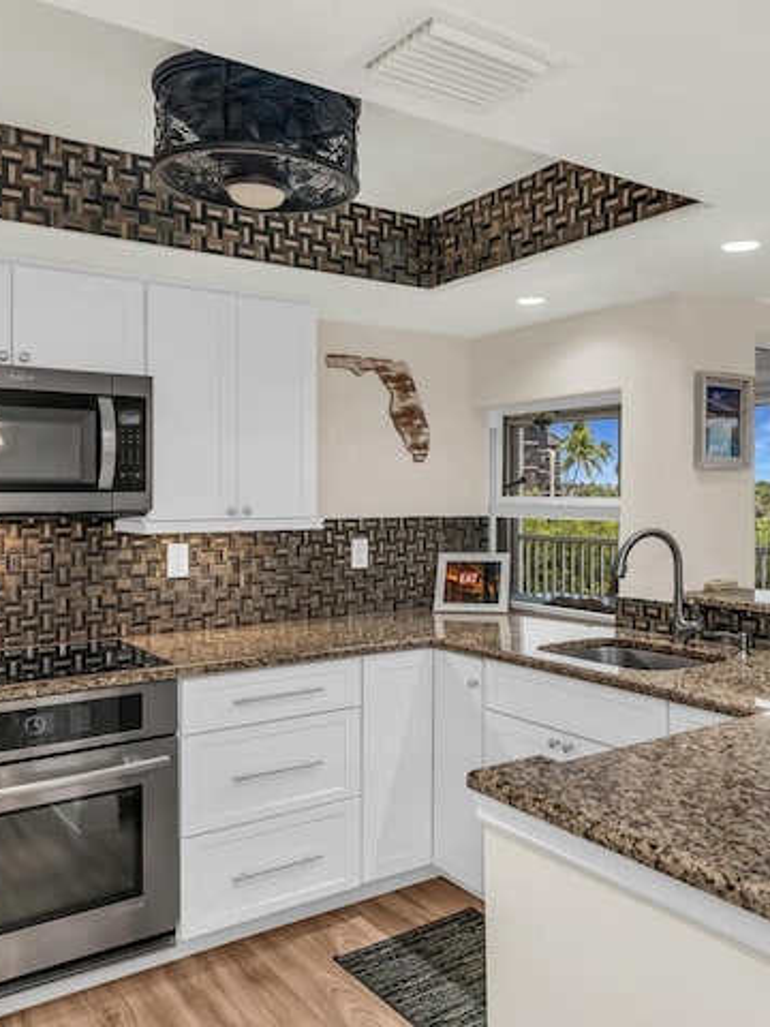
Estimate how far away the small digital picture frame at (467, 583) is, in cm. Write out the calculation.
Edge pixels: (435, 583), (509, 583)
Physical size: about 32.7 cm
Size in the image = 509 - 435 = 74 px
Focal length: about 920 px
Depth = focal length * physical size / size in the image = 920 * 32.7 / 74 = 406.5 cm
